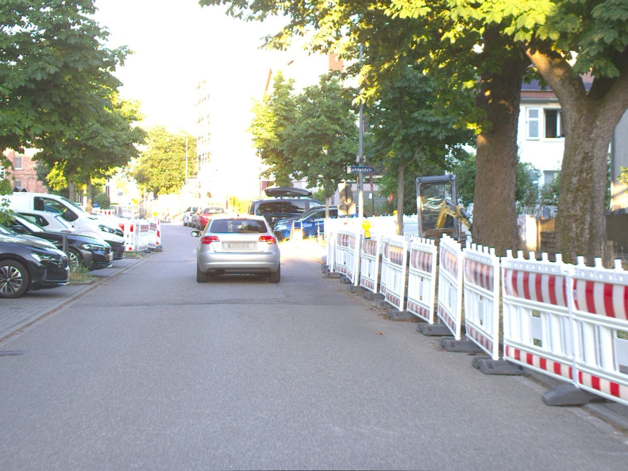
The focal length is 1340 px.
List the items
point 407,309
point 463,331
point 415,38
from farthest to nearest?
point 415,38 > point 407,309 > point 463,331

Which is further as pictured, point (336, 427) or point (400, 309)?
point (400, 309)

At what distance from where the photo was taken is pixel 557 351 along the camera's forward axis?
38.2 ft

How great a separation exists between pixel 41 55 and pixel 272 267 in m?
6.41

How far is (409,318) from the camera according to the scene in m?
18.7

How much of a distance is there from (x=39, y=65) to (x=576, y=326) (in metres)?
18.7

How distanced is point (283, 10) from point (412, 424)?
15.1 metres

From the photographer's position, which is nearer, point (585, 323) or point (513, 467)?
point (513, 467)

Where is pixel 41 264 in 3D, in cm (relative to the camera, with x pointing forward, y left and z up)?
(2311, 469, -49)

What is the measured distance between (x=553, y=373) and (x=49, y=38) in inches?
714

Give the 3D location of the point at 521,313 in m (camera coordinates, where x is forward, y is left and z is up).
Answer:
(12.67, -1.96, -0.73)

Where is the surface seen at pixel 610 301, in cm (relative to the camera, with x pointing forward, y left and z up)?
(1010, -223, -49)

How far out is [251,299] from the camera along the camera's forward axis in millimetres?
21877

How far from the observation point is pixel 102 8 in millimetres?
27686

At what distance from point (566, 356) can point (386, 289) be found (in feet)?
39.2

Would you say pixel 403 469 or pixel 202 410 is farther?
pixel 202 410

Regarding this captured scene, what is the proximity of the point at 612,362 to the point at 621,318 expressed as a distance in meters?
0.37

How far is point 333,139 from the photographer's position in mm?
57331

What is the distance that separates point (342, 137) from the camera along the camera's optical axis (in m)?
57.1

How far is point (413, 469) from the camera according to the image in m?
7.92

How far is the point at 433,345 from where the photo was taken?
15.1 m

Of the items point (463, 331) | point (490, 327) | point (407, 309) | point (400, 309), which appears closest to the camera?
point (490, 327)

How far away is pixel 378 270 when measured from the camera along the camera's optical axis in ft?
81.2
